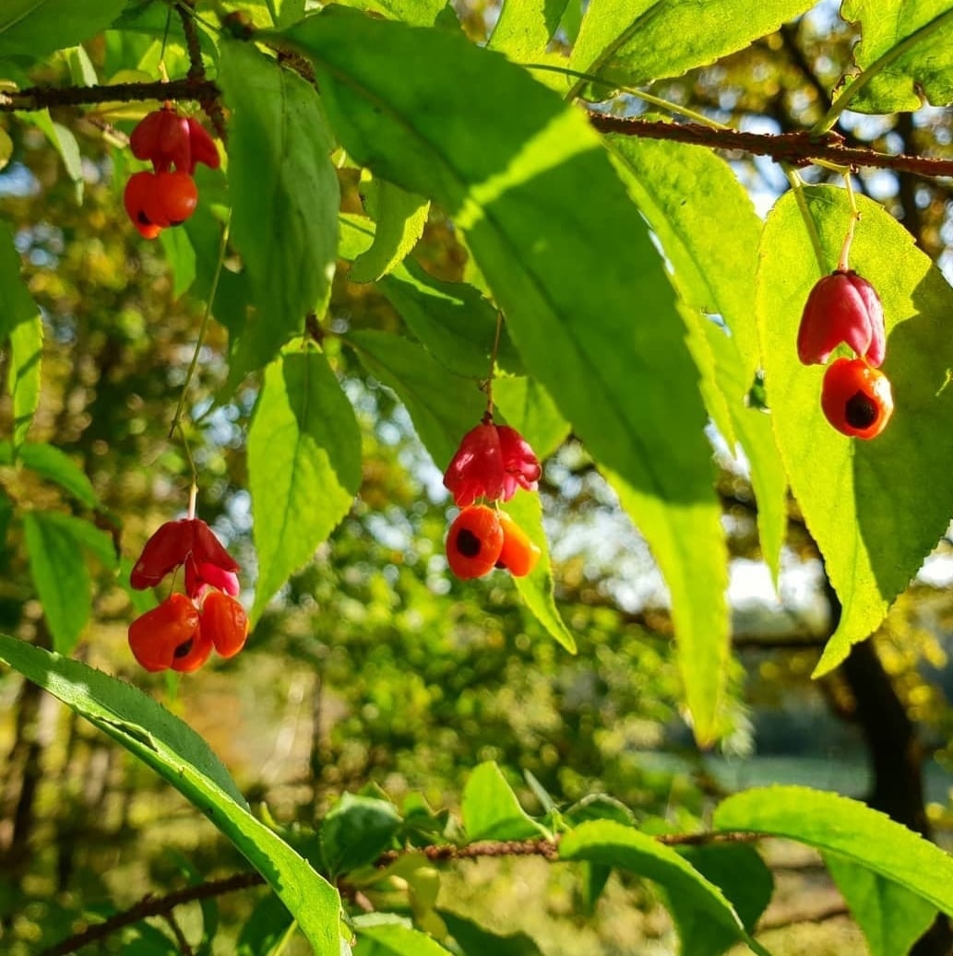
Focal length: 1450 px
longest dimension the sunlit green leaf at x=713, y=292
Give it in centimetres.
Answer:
5.1 centimetres
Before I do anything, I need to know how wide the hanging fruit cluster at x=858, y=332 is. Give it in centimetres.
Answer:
1.0 centimetres
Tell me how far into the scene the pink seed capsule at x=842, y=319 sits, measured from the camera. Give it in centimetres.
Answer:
15.8 centimetres
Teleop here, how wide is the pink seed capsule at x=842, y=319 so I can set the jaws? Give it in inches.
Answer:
0.4 inches
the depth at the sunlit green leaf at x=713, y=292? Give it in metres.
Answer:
0.169 metres
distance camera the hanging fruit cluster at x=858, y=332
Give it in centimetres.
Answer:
15.8 centimetres
